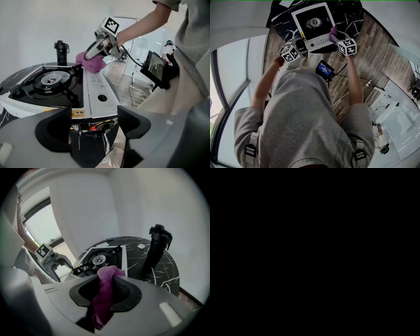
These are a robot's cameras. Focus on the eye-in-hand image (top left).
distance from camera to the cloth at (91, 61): 0.22 metres.
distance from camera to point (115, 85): 1.89 metres.
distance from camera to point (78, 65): 0.24 metres.
